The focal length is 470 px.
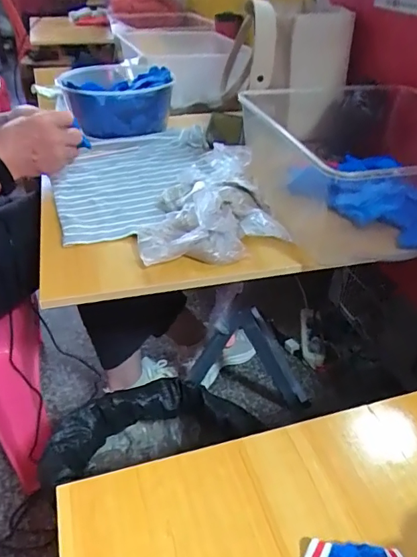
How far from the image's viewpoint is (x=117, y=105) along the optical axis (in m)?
0.99

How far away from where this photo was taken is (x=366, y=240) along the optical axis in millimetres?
693

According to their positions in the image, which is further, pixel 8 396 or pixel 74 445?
pixel 8 396

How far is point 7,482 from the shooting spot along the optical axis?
0.92 m

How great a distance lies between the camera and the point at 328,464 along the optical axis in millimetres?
427

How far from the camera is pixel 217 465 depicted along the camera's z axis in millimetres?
411

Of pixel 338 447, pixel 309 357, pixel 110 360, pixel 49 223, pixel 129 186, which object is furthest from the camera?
pixel 309 357

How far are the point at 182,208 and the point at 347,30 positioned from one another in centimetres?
77.1

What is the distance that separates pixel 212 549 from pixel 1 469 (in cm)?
73.7

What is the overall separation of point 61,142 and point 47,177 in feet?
0.43

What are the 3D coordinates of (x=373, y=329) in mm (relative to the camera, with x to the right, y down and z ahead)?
(476, 147, 1348)

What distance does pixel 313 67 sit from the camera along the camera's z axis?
1.07 m

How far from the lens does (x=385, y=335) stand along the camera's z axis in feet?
4.39

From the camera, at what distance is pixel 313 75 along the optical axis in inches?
42.23

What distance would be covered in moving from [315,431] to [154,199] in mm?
446

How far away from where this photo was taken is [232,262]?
2.017 ft

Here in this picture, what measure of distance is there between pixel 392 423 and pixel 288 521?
0.17m

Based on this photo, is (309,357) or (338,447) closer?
(338,447)

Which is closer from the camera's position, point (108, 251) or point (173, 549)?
point (173, 549)

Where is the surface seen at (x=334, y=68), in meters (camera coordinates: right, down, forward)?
(0.292, -0.489, 1.083)

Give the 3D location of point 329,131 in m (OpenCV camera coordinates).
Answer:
(0.282, -0.344, 1.089)

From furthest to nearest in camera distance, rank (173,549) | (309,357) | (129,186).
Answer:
(309,357) → (129,186) → (173,549)

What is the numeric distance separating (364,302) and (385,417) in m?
0.89
